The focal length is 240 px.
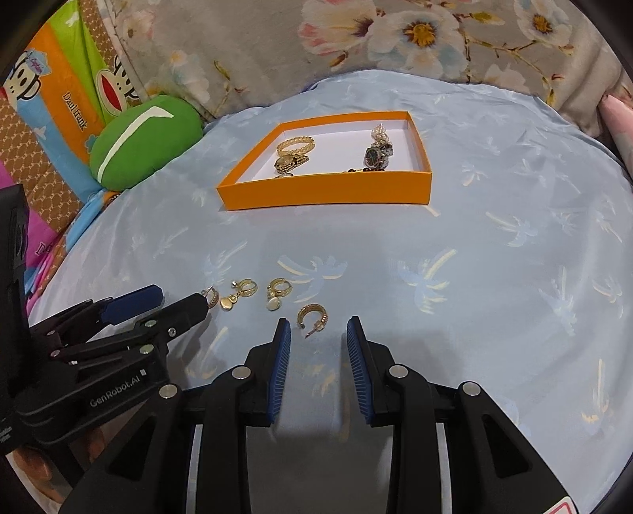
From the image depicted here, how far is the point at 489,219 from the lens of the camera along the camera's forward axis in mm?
166

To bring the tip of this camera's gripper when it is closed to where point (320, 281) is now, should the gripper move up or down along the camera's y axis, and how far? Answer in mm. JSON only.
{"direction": "up", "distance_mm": 26}

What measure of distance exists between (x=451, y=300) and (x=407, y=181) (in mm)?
103

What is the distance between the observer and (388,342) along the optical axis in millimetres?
125

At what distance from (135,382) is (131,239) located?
298 mm

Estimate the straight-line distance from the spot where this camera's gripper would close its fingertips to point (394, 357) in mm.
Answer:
42

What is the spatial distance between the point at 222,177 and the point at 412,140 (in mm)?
268

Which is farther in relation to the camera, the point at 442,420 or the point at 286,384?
the point at 286,384

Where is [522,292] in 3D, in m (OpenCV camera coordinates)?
(0.133, 0.018, 0.118)

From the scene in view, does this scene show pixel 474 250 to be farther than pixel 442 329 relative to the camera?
Yes

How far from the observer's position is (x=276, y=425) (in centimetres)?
10.5

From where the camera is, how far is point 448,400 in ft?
0.214

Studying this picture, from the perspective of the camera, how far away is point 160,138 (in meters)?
0.473

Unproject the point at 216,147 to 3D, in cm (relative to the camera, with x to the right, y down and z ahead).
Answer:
(-20.7, -24.0, 42.5)

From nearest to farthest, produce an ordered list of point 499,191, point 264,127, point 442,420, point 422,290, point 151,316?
1. point 442,420
2. point 151,316
3. point 422,290
4. point 499,191
5. point 264,127

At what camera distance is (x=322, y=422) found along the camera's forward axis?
10.3 cm

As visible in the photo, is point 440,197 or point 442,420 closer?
point 442,420

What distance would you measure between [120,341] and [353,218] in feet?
0.602

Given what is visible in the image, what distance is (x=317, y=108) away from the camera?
0.421m

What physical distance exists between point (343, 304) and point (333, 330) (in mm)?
18

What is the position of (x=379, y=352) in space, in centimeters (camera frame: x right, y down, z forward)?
(2.4, 3.4, 9.1)

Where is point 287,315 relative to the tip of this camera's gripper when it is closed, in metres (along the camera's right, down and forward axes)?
(-0.020, -0.006, 0.020)

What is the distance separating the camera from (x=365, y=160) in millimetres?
261

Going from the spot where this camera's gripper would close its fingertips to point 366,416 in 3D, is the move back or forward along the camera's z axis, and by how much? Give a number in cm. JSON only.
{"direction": "back", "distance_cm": 6.2}

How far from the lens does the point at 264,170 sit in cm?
30.0

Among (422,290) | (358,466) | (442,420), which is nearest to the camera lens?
(442,420)

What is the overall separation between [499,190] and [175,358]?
0.317 metres
